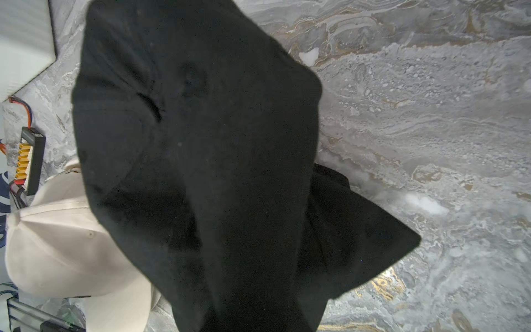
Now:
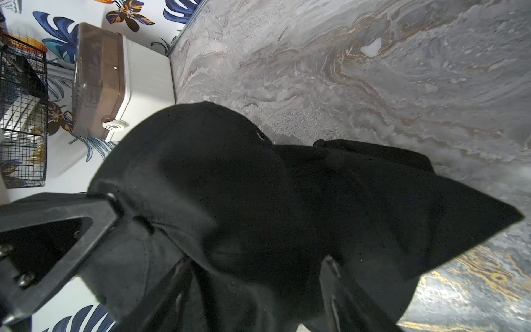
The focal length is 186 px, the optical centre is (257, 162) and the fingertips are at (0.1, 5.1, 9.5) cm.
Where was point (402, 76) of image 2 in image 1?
[333, 94]
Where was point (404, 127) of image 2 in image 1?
[329, 145]
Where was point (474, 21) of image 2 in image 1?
[392, 58]
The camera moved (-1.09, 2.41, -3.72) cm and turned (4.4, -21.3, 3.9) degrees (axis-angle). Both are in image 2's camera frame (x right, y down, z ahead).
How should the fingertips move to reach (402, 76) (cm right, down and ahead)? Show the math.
In image 1: (333, 94)
Lens distortion: small
Corrected for the turn = (333, 94) rotated by (-4.4, 21.3, -3.9) degrees = (423, 86)
Shift in x = 423 − 402 = 21 px
Pixels from centre = 423 − 257 = 166 px
Depth = (focal length × move right − pixels from centre × move ahead) / shift = (186 × (-1.09) − 166 × (-3.72)) / 21 = (-202.74 − (-617.52)) / 21 = 414.78 / 21 = 19.8 cm
Right of the camera ≈ 15.5 cm
Down from the camera ≈ -8.6 cm
Offset = (right, down, depth) − fingertips = (15.5, -8.6, 19.8) − (0.1, 5.1, 9.5) = (15.4, -13.7, 10.3) cm
Between the fingers? no
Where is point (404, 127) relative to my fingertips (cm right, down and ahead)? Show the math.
In image 1: (329, 145)
Lens distortion: small
Corrected for the turn = (329, 145) rotated by (-4.4, 21.3, -3.9) degrees = (425, 148)
Shift in x = 425 − 404 = 21 px
Pixels from centre = 425 − 257 = 168 px
Depth = (focal length × move right − pixels from centre × move ahead) / shift = (186 × (-1.09) − 168 × (-3.72)) / 21 = (-202.74 − (-624.96)) / 21 = 422.22 / 21 = 20.1 cm
Right of the camera ≈ 16.0 cm
Down from the camera ≈ -3.5 cm
Offset = (right, down, depth) − fingertips = (16.0, -3.5, 20.1) − (0.1, 5.1, 9.5) = (15.9, -8.6, 10.6) cm
Between the fingers? no
